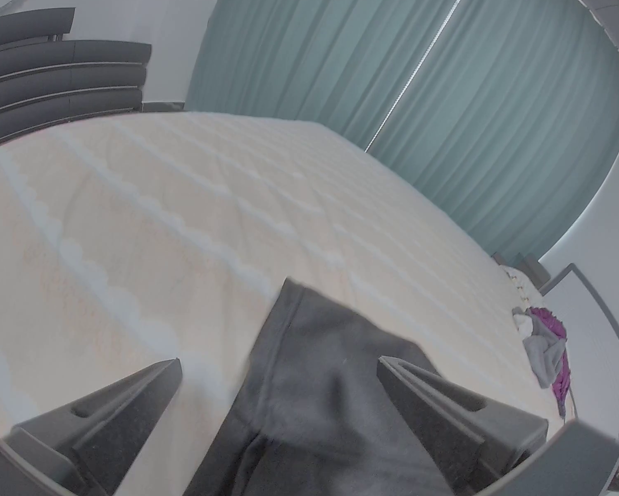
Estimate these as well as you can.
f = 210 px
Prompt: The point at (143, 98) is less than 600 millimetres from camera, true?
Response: No.

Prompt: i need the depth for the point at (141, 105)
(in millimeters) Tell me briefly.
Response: 1252 millimetres from the camera.

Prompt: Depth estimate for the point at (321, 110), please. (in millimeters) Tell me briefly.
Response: I'd say 1369 millimetres.

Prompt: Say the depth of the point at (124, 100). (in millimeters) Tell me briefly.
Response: It's roughly 1074 millimetres from the lens.

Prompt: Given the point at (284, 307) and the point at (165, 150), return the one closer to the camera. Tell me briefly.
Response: The point at (284, 307) is nearer.

